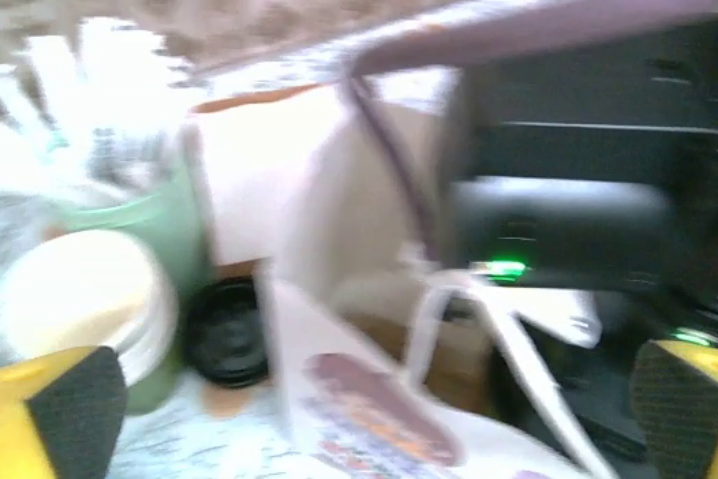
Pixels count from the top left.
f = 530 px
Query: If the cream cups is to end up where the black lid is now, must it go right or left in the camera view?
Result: right
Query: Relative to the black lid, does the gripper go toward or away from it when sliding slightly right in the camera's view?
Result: away from
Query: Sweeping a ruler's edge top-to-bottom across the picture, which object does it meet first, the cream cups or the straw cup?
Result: the straw cup
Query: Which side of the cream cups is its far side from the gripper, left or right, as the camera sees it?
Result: left
